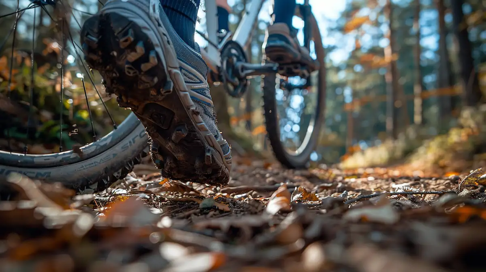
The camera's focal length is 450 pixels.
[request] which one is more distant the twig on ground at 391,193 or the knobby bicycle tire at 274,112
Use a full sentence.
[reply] Of the twig on ground at 391,193 and the knobby bicycle tire at 274,112, the one farther from the camera is the knobby bicycle tire.
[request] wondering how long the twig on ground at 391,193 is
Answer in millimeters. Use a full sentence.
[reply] The true length of the twig on ground at 391,193, not its pixel size, is 167 mm.
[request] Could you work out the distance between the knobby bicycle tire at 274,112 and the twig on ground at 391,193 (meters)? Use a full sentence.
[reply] The knobby bicycle tire at 274,112 and the twig on ground at 391,193 are 0.91 m apart.
